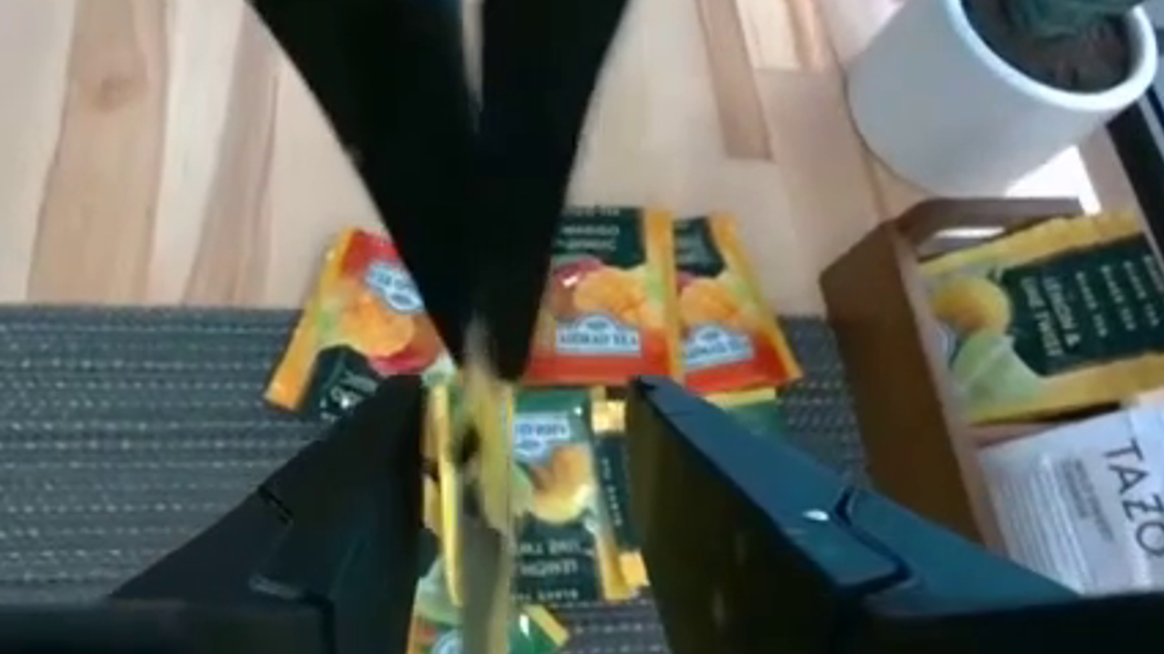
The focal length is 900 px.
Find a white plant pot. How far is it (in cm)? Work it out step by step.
Position in the image: (965, 124)
Opposite edges: (912, 0), (1077, 140)
Size in pixels = sqrt((1077 - 912)^2 + (140 - 0)^2) = 216 px
True size: about 8.8 cm
Distance = focal length * true size / size in pixels = 900 * 8.8 / 216 = 36.7 cm
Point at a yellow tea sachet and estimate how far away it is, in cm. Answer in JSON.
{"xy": [1061, 327], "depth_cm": 32.0}
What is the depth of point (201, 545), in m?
0.065
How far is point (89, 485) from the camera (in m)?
0.297
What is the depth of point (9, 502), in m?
0.291
